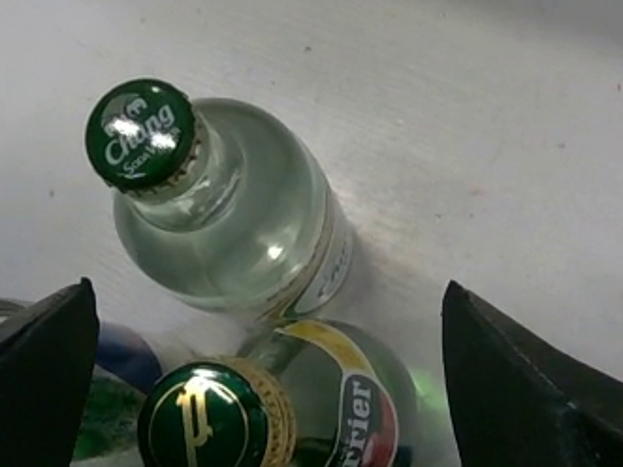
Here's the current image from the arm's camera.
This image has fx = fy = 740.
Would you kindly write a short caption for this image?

Bottled drinks on a pale surface, seen from above between two dark gripper fingers.

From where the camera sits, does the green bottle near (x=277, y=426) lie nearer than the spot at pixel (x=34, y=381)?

no

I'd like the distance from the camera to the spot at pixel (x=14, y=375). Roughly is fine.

Maybe 0.11 m.

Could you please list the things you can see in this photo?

A clear bottle with a green cap, a greenish bottle with a green and gold cap, part of a green and blue item at the lower left, two dark gripper fingers and a pale surface are in view.

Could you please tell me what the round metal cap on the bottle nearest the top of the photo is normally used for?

It is normally used to seal the bottle so that the drink inside stays fresh and doesn't spill.

